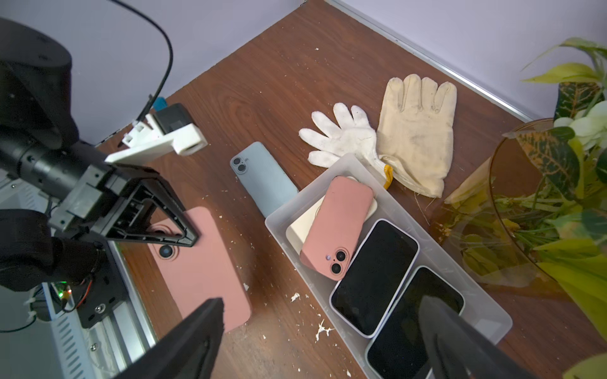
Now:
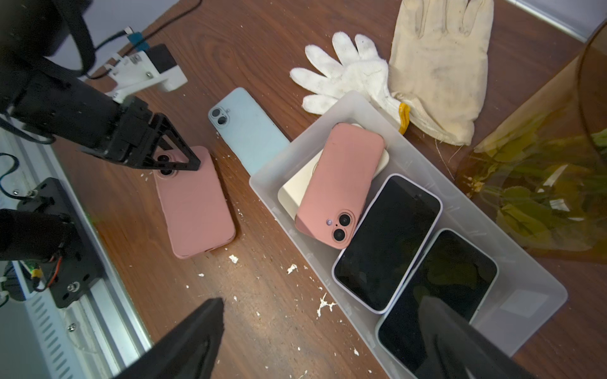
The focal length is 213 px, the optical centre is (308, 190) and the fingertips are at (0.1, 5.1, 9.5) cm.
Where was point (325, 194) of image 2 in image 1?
[326, 233]
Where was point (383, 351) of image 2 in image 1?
[371, 372]
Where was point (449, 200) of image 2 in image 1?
[424, 242]
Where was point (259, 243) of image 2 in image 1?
[268, 273]
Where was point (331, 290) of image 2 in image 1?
[329, 315]
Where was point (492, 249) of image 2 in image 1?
[458, 284]
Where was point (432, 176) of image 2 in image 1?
[411, 222]
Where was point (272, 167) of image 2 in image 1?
[282, 209]
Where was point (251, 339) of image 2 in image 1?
[257, 360]
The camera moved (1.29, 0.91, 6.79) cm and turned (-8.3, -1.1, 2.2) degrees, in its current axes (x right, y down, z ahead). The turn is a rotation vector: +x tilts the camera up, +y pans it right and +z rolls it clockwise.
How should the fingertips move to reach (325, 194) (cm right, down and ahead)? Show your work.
Same point in image 1: (326, 233)
Lens distortion: small
Without the rotation = (326, 233) rotated by (8.3, 1.1, -2.2) degrees = (331, 201)
Parallax in y = 201 - 194 = 7 px, too small to triangulate
Depth ≈ 28.2 cm
Right of the camera = (x - centre x) · depth / focal length = (325 - 308) · 28.2 / 213 = 2.3 cm
Down from the camera = (y - centre y) · depth / focal length = (194 - 190) · 28.2 / 213 = 0.5 cm
Offset = (right, down, depth) - fingertips = (2.3, 0.5, 28.2) - (0.1, 5.1, 9.5) = (2.2, -4.6, 18.7) cm
Would the fingertips close on that exact spot? no
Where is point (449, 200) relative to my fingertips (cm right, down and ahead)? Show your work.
Same point in image 1: (424, 242)
Lens distortion: small
Without the rotation = (424, 242) rotated by (8.3, 1.1, -2.2) degrees = (428, 206)
Parallax in x = 428 - 449 = -21 px
Pixels from centre = 428 - 308 = 120 px
Depth = (focal length · move right - pixels from centre · move ahead) / parallax = (213 · 1.29 - 120 · 6.79) / (-21) = (274.77 - 814.8) / (-21) = -540.03 / (-21) = 25.7 cm
Right of the camera = (x - centre x) · depth / focal length = (449 - 308) · 25.7 / 213 = 17.0 cm
Down from the camera = (y - centre y) · depth / focal length = (200 - 190) · 25.7 / 213 = 1.2 cm
Offset = (right, down, depth) - fingertips = (17.0, 1.2, 25.7) - (0.1, 5.1, 9.5) = (16.9, -3.9, 16.2) cm
Would the fingertips close on that exact spot? no
